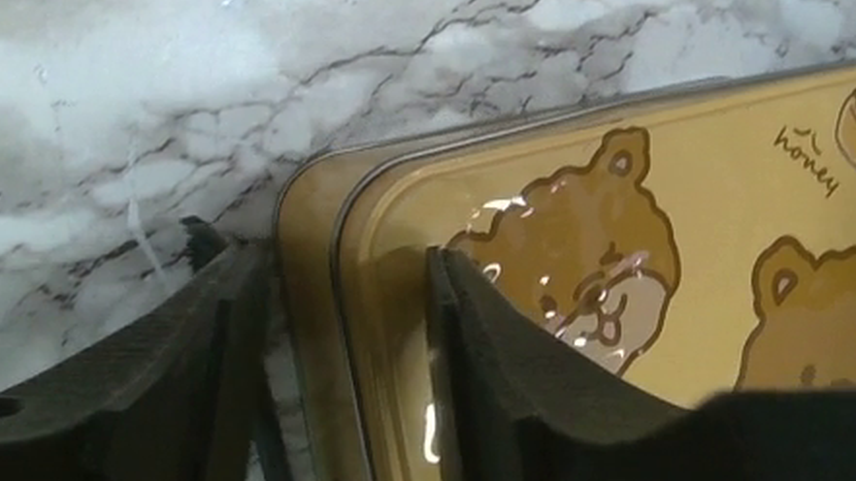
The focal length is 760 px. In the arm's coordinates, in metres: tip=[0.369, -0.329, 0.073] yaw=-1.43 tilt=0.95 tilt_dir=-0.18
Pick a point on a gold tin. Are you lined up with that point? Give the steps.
Gold tin: at (715, 237)
Going straight down, the gripper lands at: (344, 266)
Error right in the image ≈ 0.091 m
Error up in the image ≈ 0.003 m
Image right, in the arm's axes = (cos(yaw), sin(yaw)) = (cos(-1.43), sin(-1.43)) = (0.140, -0.990)
Image up, in the arm's axes = (-sin(yaw), cos(yaw)) = (0.990, 0.140)
Move = error right × image right + error up × image up = 0.091 × (0.140, -0.990) + 0.003 × (0.990, 0.140) = (0.016, -0.090) m
Target = tip + move = (0.369, -0.329) + (0.016, -0.090) = (0.385, -0.419) m
Length of the move = √(0.016² + (-0.090)²) = 0.091 m
Lined up (within 0.02 m)? 0.091 ≥ 0.02, so no
